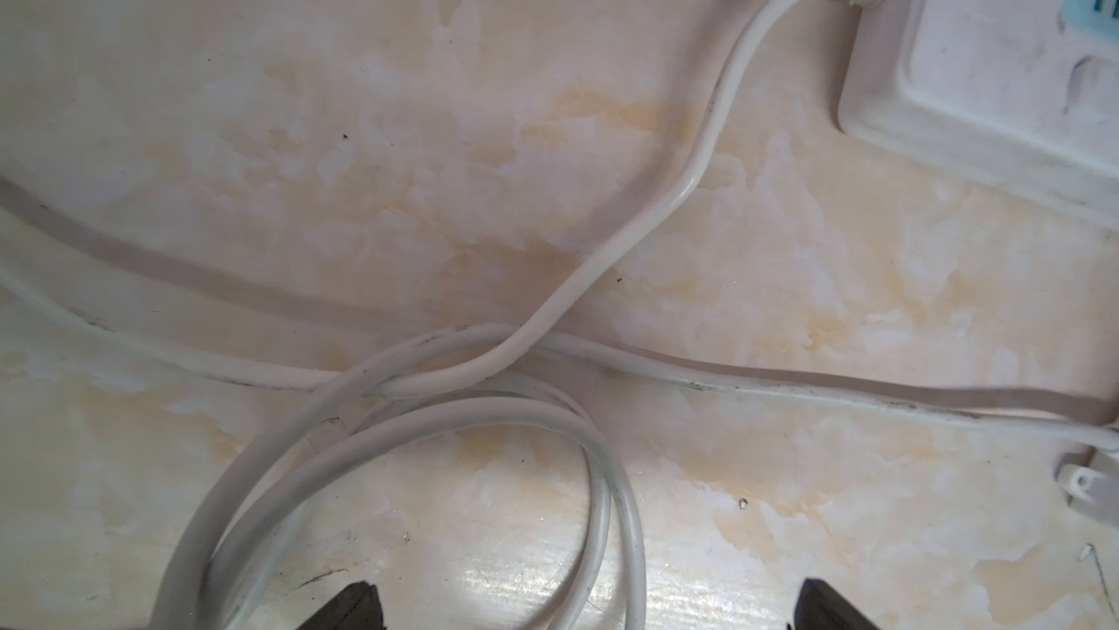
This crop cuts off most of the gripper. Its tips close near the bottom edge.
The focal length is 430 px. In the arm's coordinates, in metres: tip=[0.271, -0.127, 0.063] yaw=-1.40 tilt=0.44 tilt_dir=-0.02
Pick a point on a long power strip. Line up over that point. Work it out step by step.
Long power strip: at (1036, 91)
Where the gripper would land: (563, 513)
Offset right in the picture: about 0.136 m
Offset up in the picture: about 0.123 m
Picture right, in the arm's axes = (cos(yaw), sin(yaw)) = (cos(-1.40), sin(-1.40)) = (0.170, -0.985)
Picture up, in the arm's axes = (-sin(yaw), cos(yaw)) = (0.985, 0.170)
Move = offset right * picture right + offset up * picture up = 0.136 * (0.170, -0.985) + 0.123 * (0.985, 0.170) = (0.144, -0.113) m
Goal = tip + move = (0.271, -0.127) + (0.144, -0.113) = (0.415, -0.240) m
Length of the move = sqrt(0.144^2 + (-0.113)^2) = 0.183 m
Lined up already (within 0.02 m)? 0.183 >= 0.02, so no
